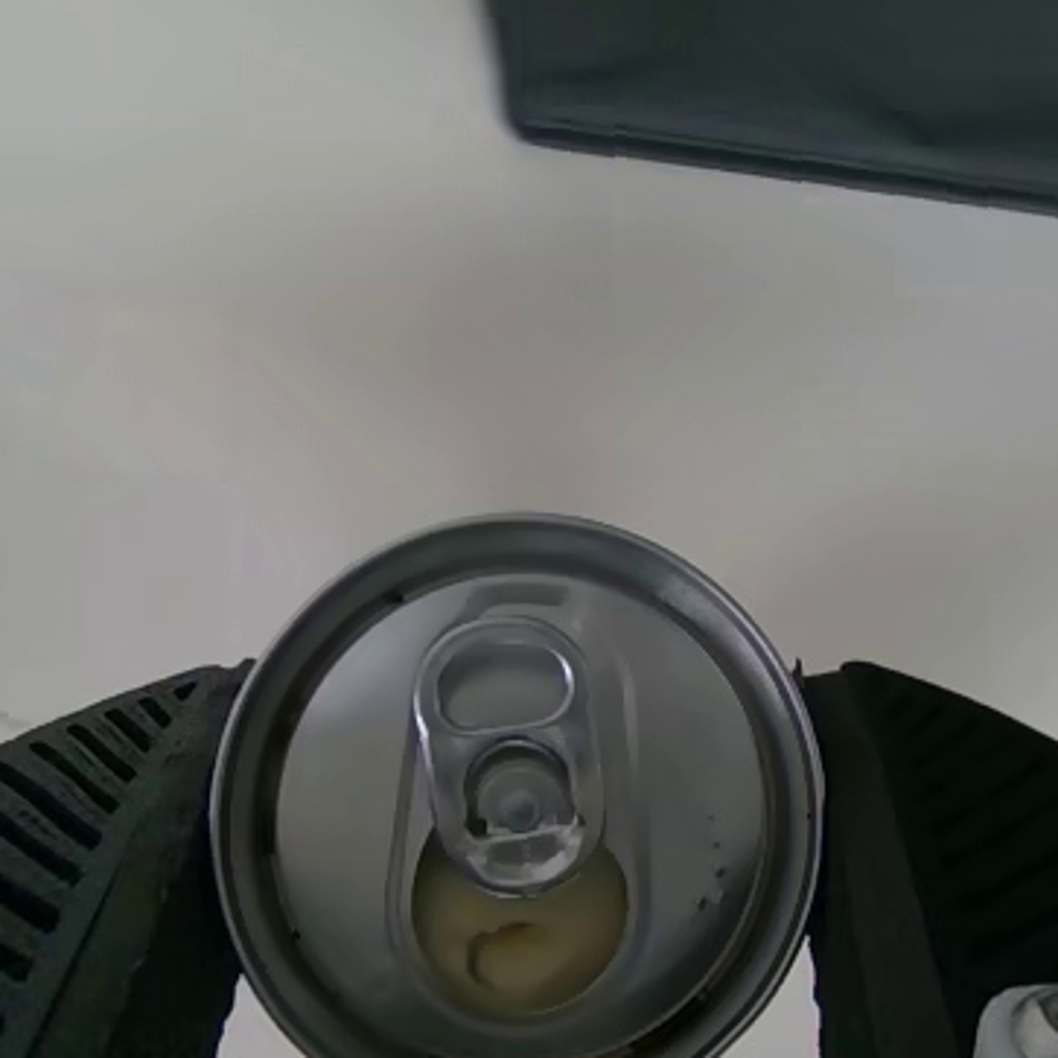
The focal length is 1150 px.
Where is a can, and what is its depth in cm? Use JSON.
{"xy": [520, 770], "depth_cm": 9.6}
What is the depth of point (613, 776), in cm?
9.9
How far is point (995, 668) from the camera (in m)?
0.299
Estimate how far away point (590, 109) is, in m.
0.317
